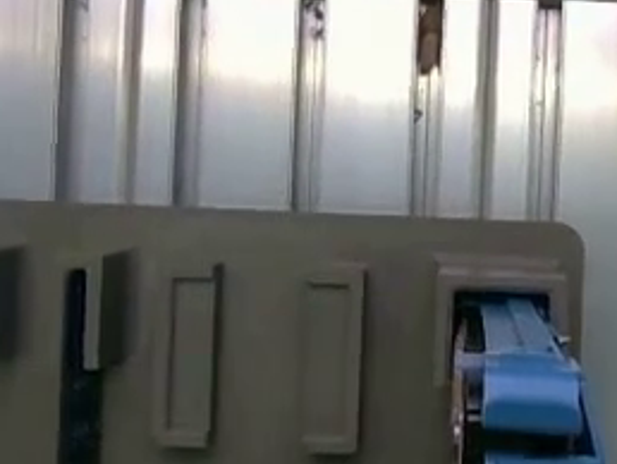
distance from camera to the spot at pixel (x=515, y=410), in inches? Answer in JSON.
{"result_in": 6.1}
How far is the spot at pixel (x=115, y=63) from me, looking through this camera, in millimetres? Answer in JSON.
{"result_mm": 333}
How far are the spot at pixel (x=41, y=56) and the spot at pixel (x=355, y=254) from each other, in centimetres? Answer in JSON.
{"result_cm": 12.6}
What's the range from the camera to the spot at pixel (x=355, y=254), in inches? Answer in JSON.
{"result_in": 12.3}
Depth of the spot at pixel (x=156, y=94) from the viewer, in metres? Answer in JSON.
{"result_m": 0.331}
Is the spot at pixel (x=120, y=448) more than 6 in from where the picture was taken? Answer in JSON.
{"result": true}
